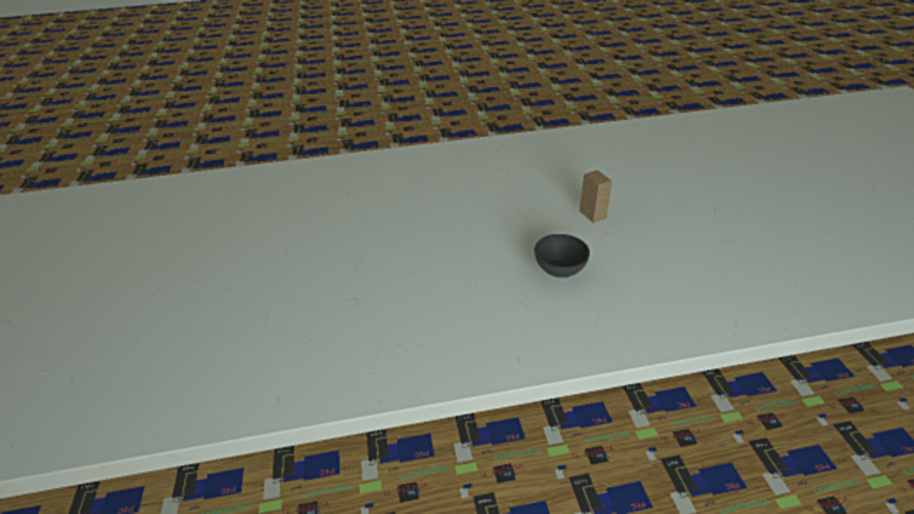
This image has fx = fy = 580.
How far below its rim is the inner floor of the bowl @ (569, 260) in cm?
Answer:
3
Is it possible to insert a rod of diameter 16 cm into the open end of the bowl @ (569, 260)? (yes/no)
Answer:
no
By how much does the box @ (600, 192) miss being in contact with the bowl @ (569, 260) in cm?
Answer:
9
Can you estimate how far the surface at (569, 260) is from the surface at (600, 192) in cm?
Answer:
13
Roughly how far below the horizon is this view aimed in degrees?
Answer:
39
